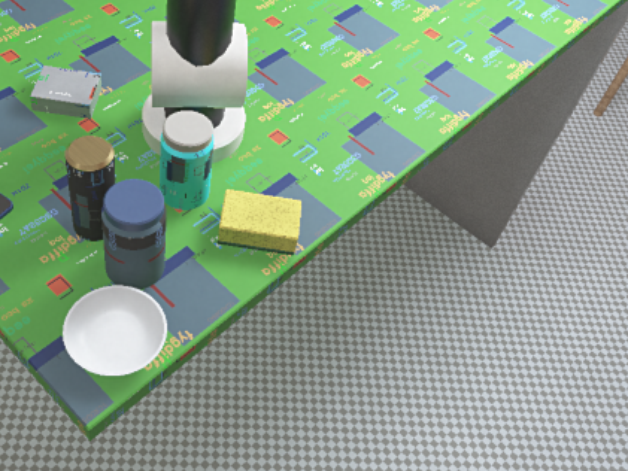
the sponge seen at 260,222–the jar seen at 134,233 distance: 179 mm
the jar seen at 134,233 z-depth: 777 mm
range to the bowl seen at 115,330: 821 mm
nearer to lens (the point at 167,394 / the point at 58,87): The point at 58,87
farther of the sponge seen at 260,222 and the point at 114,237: The sponge seen at 260,222
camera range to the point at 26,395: 1598 mm
